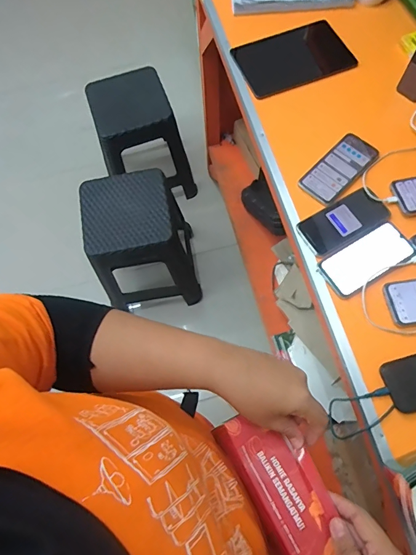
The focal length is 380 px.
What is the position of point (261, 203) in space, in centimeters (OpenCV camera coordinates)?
(19.5, -26.6, 136.4)

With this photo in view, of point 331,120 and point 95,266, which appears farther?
point 95,266

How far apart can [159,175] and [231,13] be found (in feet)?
1.56

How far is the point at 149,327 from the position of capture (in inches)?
16.46

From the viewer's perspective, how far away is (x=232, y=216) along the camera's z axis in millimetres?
1490

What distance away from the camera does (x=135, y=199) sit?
1.18 metres

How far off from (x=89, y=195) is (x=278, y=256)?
2.161ft

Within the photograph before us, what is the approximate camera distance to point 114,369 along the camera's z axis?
40.3cm

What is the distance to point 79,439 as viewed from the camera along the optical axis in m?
0.24

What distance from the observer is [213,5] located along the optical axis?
0.93 meters

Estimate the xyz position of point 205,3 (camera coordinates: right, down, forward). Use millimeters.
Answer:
(-6, -700, 965)

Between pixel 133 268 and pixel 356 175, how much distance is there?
3.321 ft

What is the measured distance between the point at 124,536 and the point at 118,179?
1107 mm

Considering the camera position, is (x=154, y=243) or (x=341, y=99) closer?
(x=341, y=99)

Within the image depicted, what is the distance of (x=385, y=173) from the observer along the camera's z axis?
73.9cm

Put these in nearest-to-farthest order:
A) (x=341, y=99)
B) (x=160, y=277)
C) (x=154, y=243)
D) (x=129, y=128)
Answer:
(x=341, y=99), (x=154, y=243), (x=129, y=128), (x=160, y=277)

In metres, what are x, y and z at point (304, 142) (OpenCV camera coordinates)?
(0.235, -0.327, 0.912)

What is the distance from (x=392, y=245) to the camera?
686mm

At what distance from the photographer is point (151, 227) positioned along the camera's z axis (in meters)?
1.14

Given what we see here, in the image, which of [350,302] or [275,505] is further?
[350,302]

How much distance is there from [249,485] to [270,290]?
967mm

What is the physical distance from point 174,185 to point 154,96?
373mm

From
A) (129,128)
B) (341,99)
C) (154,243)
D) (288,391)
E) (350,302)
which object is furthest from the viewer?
(129,128)
